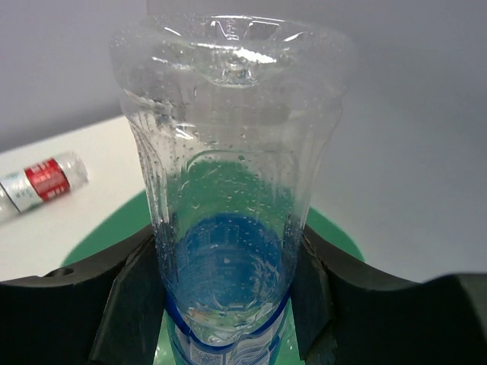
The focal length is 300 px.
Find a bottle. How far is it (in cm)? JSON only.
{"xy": [62, 174], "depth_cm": 53.4}
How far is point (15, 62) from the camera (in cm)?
56.6
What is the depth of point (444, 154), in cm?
32.1
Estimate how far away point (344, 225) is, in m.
0.477
